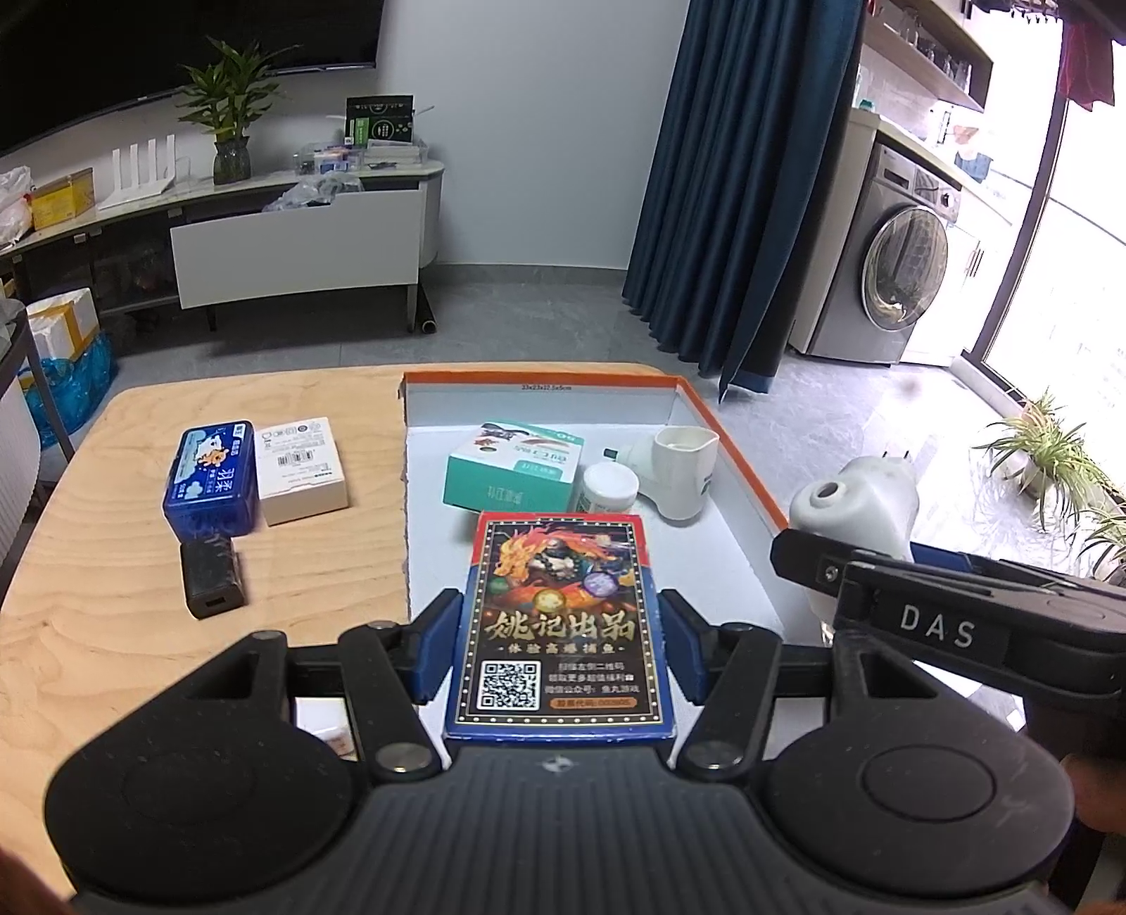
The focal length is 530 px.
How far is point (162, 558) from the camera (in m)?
0.267
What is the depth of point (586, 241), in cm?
170.7
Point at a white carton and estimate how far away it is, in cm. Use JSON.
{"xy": [295, 455], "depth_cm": 32.1}
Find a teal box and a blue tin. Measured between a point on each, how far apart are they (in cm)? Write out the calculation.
Teal box: pixel (514, 465), depth ≈ 28.9 cm
Blue tin: pixel (212, 481), depth ≈ 28.2 cm
Offset across the image ≈ 19.6 cm
Depth offset = 28.9 − 28.2 = 0.7 cm
Total distance = √(offset across the image² + depth offset²) = √(19.6² + 0.7²) = 19.6 cm
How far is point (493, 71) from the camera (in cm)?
119.7
